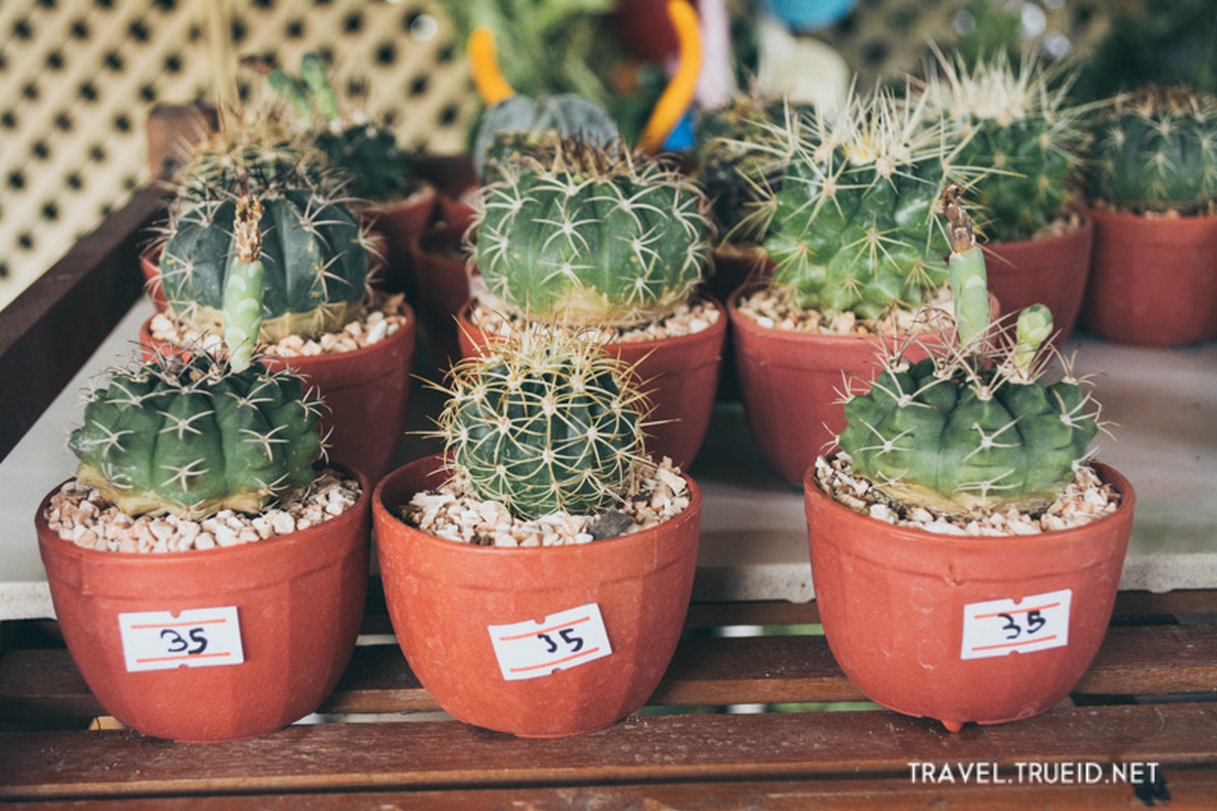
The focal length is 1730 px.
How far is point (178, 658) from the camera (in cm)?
33.3
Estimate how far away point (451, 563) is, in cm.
33.0
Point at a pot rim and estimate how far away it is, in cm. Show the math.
Pixel: (980, 539)
Opposite edges: (807, 496), (1129, 518)
Apparent span = √((1129 - 807)² + (518 - 496)²) = 323 px
Real span ≈ 6.3 cm
Distance from the camera = focal length × real span / apparent span = 1730 × 6.3 / 323 = 33.7 cm
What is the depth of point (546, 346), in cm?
35.0
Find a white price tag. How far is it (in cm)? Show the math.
Pixel: (549, 642)
Opposite edges: (495, 655), (604, 630)
Apparent span = √((604 - 495)² + (655 - 630)²) = 112 px
Real span ≈ 2.2 cm
Distance from the camera = focal length × real span / apparent span = 1730 × 2.2 / 112 = 34.0 cm
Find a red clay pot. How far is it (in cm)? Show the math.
Pixel: (931, 595)
Opposite edges: (816, 601), (1111, 607)
Apparent span = √((1111 - 816)² + (607 - 601)²) = 295 px
Real span ≈ 5.7 cm
Distance from the camera = focal length × real span / apparent span = 1730 × 5.7 / 295 = 33.4 cm
